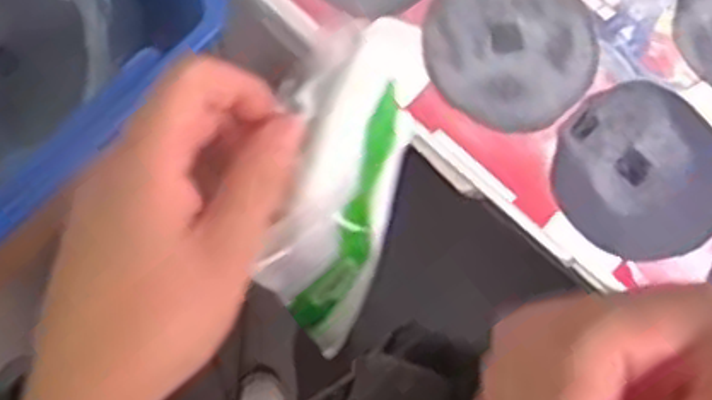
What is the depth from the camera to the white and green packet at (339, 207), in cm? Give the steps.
Opposite edges: (399, 20), (317, 347)
Physical size across the line of sight ≈ 14.9 cm
Size in pixels = √((399 - 317)² + (347 - 20)²) = 337 px
Focal length ≈ 1030 px
Depth = focal length · physical size / size in pixels = 1030 · 14.9 / 337 = 45.5 cm
